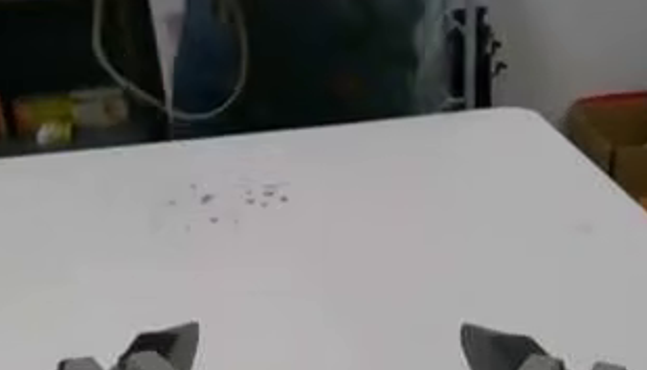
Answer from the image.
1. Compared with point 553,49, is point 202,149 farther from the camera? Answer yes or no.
no
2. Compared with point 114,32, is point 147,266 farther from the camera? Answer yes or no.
no
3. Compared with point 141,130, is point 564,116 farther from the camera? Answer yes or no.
yes
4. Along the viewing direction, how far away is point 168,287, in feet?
1.6 feet
